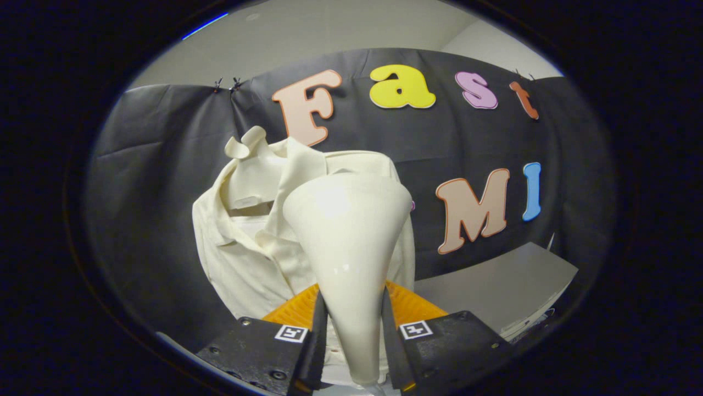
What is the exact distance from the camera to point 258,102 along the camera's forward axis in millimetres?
473

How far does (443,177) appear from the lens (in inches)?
19.53

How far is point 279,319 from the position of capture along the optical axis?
0.07 m

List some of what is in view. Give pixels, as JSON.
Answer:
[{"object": "cream collared cloth shirt", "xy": [241, 247]}, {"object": "glossy cream cone-shaped garment steamer", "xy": [347, 242]}]

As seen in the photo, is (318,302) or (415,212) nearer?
(318,302)

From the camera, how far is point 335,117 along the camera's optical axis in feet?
1.58

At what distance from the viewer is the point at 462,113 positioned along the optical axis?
436 mm

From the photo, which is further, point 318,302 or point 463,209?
point 463,209

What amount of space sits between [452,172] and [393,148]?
0.21m

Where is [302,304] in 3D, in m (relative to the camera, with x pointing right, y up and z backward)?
(-0.034, -0.074, -0.092)

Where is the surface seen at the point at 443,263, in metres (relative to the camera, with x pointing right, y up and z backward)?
(0.316, -0.252, -0.553)

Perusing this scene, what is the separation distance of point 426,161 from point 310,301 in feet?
1.68

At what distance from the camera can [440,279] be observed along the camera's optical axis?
0.42 metres

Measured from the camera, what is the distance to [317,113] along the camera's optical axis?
0.48m

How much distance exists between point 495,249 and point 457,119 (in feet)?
1.97

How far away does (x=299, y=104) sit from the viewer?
1.563 ft

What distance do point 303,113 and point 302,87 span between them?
0.415 ft
